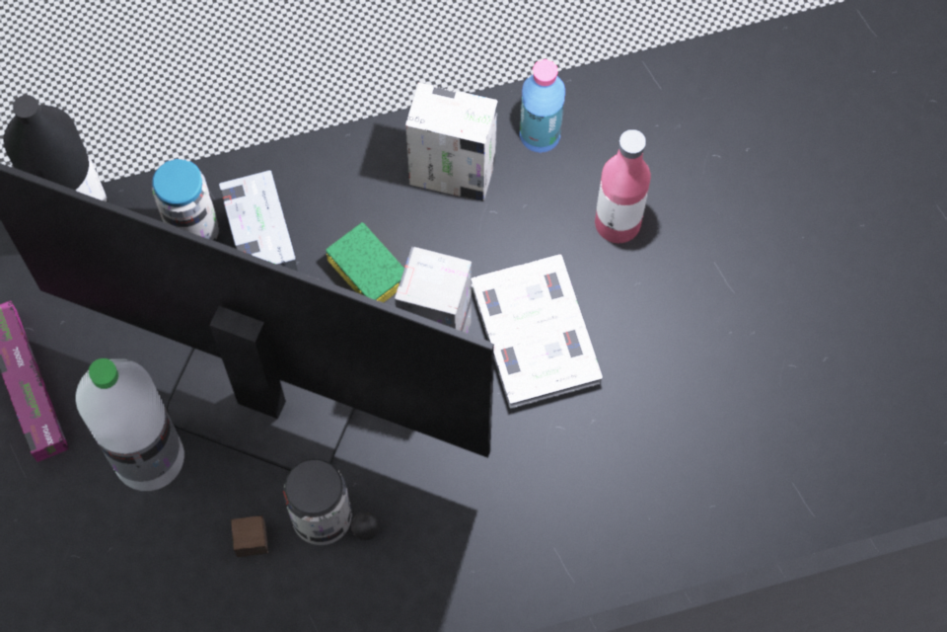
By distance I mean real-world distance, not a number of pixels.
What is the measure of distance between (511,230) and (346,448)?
0.363 metres

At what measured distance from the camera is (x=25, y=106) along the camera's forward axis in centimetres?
210.5

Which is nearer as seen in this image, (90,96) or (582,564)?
(582,564)

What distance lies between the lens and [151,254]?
6.500ft

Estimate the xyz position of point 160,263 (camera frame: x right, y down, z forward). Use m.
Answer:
(-0.341, -0.058, 1.997)

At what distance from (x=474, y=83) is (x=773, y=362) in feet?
4.338

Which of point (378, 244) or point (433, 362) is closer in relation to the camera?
point (433, 362)

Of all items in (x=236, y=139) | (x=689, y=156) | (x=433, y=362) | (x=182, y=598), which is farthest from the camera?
(x=236, y=139)

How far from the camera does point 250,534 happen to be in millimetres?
2200

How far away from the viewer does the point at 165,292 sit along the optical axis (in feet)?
6.840

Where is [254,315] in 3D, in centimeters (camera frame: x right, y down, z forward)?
(-24.4, -0.1, 203.7)

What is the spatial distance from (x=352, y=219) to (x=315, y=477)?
414mm

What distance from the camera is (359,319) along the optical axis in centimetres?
191.6

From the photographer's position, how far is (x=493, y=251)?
93.69 inches

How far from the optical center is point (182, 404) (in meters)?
2.290

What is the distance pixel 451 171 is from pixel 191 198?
0.336 metres

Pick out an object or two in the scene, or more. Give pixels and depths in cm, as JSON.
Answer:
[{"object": "monitor", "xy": [258, 329], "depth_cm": 203.8}, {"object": "cube", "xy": [250, 536], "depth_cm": 219.9}]

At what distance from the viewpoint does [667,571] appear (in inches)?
87.57
